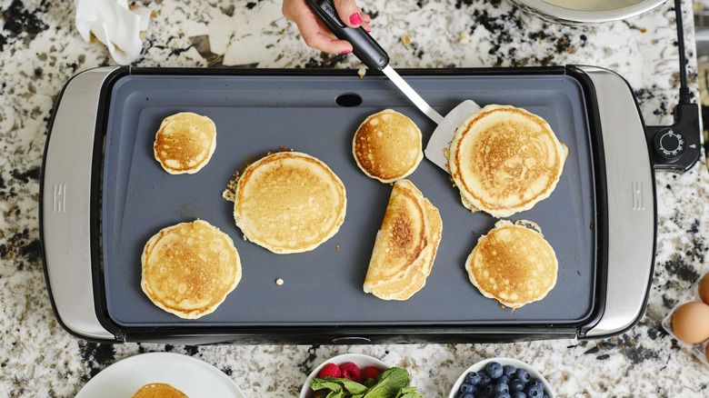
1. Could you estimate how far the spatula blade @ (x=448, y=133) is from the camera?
~0.679 m
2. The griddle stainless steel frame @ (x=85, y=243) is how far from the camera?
~0.645 m
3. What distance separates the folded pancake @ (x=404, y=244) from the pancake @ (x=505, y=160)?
~0.139 m
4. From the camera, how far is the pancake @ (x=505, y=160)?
~0.668 m
